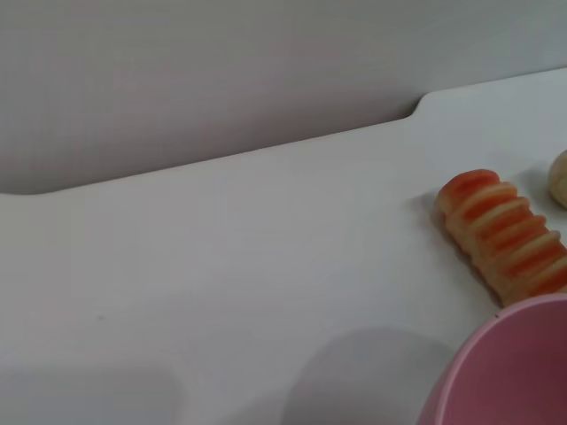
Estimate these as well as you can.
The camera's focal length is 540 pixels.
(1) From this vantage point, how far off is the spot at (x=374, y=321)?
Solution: ~12.5 in
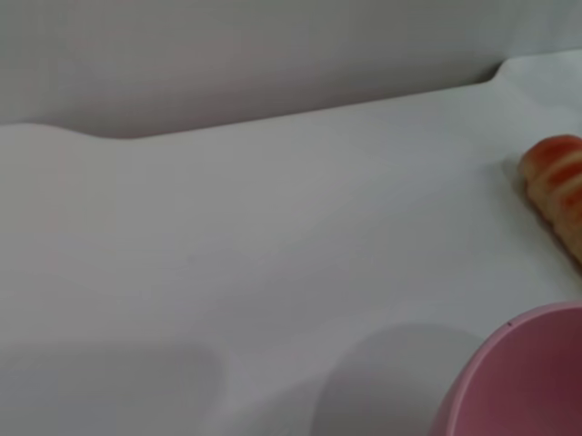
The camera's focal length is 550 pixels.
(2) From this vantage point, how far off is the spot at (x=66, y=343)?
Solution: ~9.6 in
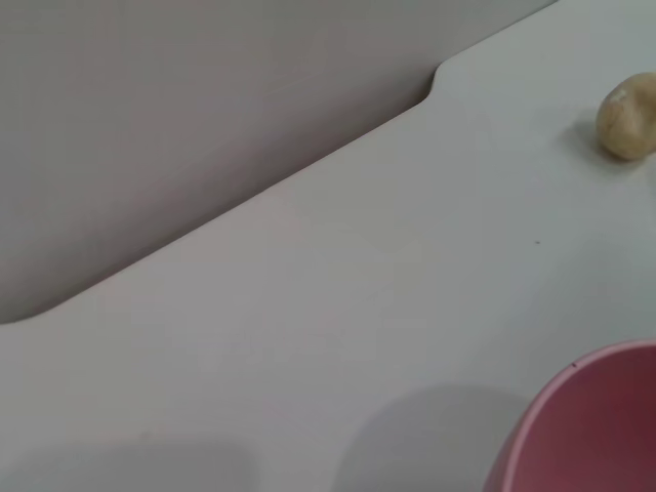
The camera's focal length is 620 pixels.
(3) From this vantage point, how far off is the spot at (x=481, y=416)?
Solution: ~12.2 in
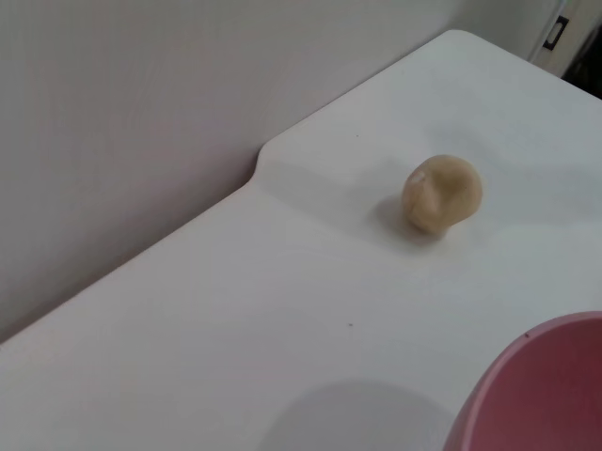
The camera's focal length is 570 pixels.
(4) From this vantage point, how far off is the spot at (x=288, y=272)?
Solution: ~15.7 in
